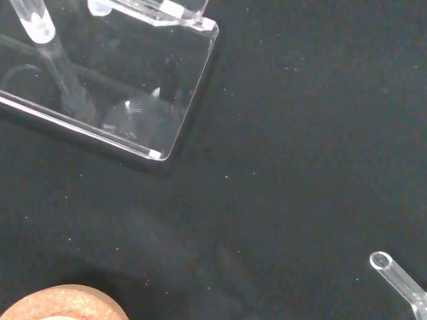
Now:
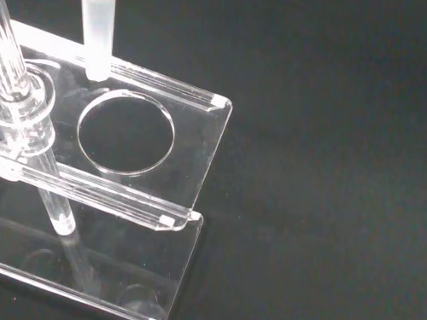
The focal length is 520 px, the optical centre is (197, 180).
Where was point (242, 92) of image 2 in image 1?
out of view
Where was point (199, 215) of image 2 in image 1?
[213, 24]
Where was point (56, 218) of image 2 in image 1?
[28, 18]
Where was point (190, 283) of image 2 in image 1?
[200, 111]
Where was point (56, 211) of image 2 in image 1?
[27, 8]
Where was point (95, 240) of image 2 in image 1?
[82, 52]
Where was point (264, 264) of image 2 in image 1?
[291, 89]
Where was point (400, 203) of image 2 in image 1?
out of view
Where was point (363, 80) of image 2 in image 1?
out of view
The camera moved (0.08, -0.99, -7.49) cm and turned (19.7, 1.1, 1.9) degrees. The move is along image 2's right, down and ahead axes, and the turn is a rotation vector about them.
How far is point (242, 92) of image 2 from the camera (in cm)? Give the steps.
Match in image 1: out of view, so can't triangulate
Estimated depth: about 48.5 cm
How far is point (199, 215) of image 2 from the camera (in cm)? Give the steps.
Match in image 1: (213, 24)
Lens distortion: small
With the camera's turn undone = (213, 24) rotated by (-19.7, -1.1, -1.9) degrees = (200, 207)
Shift in y = 207 - 215 = -8 px, too small to triangulate
Estimated depth: about 42.2 cm
